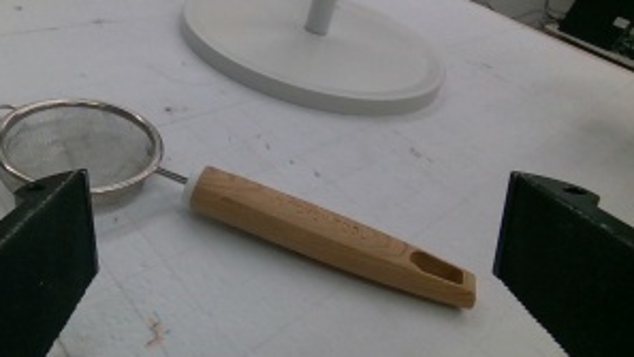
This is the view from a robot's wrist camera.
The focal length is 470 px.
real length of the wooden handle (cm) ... 12.1
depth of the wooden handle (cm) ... 18.7
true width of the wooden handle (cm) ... 2.0
